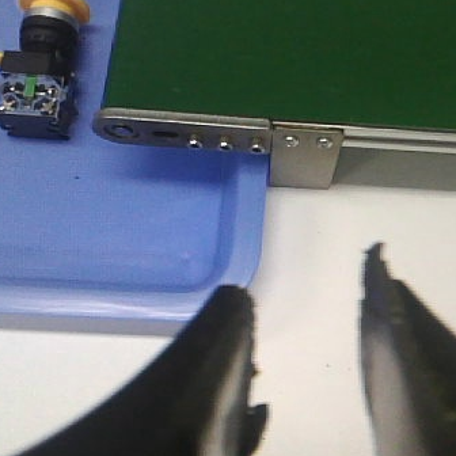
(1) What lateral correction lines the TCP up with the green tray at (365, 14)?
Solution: 3.2cm right
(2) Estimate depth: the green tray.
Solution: 32.3cm
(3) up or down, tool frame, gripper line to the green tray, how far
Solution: 3.1cm up
